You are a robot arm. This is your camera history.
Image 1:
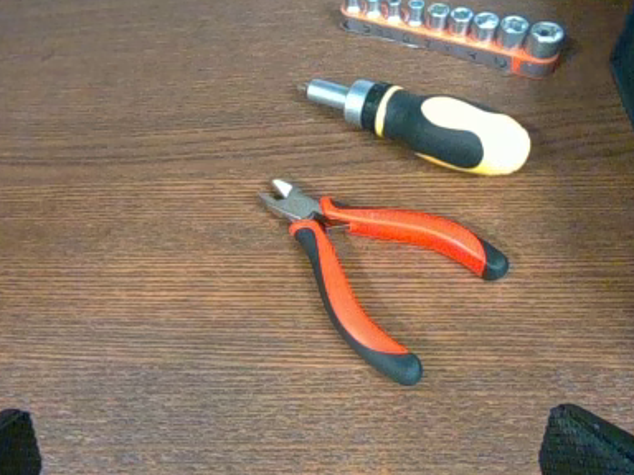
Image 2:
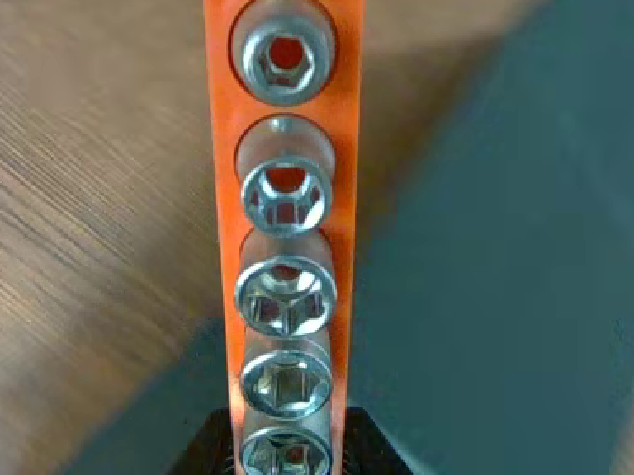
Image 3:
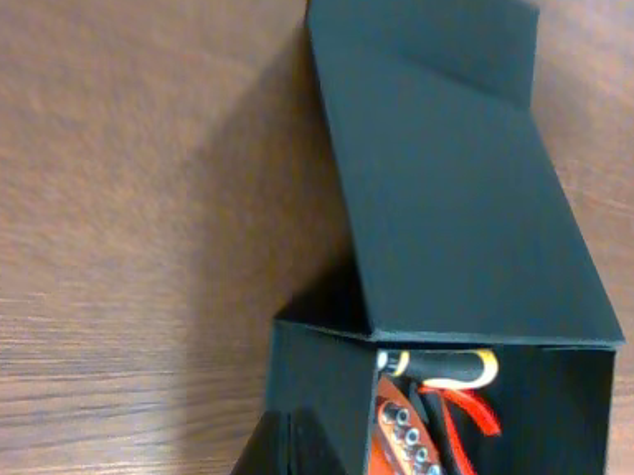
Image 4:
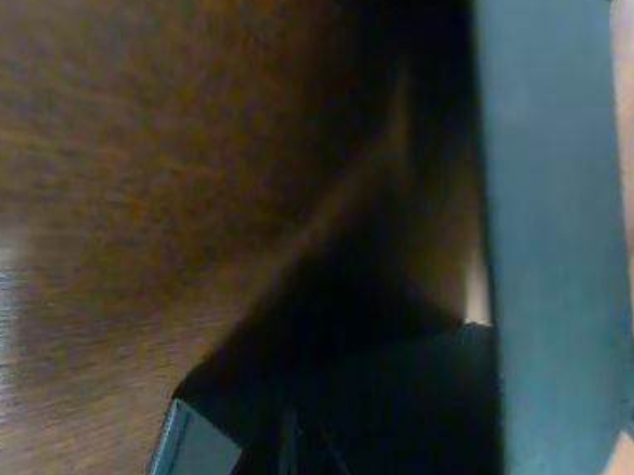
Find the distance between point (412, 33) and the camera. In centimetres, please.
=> 14.5 centimetres
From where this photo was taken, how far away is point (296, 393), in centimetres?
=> 14.5 centimetres
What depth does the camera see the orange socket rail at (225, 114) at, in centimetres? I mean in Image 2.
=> 7.4 centimetres
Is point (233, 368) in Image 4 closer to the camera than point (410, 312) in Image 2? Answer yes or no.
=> Yes
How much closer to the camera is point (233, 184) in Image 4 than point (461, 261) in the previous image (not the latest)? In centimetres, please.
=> 15.7 centimetres
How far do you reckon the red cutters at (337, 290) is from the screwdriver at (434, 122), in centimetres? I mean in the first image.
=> 8.6 centimetres
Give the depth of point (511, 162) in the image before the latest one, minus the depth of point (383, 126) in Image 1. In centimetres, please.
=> 10.1 centimetres
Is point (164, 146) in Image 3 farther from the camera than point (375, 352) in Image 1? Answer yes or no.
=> Yes
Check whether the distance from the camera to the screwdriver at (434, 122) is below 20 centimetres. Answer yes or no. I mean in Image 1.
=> No
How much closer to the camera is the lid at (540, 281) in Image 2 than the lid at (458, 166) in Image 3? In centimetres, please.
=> 6.4 centimetres
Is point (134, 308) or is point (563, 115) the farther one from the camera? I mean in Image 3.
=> Point (563, 115)
